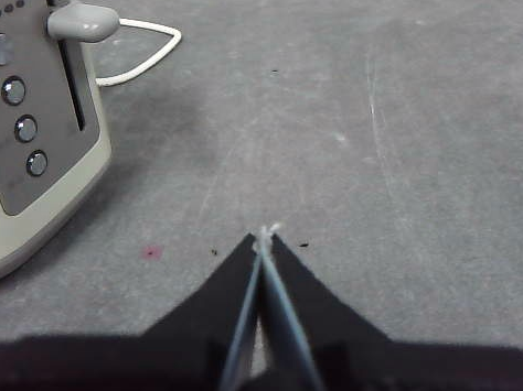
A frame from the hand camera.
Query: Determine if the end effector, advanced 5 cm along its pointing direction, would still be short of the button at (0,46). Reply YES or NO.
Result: YES
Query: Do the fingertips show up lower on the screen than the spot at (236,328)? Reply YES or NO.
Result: NO.
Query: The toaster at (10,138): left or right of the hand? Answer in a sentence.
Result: To grasp the toaster at (10,138), the jaws have to slide left.
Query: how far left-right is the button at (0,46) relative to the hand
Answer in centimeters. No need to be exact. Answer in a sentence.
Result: With respect to the gripper tips, the lateral displacement of the button at (0,46) is 12 cm to the left.
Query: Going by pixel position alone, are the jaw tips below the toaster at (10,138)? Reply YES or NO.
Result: YES.
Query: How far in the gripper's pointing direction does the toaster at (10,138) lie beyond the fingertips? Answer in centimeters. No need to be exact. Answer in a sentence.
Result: The remaining forward travel before the fingers are even with the toaster at (10,138) is 11 cm.
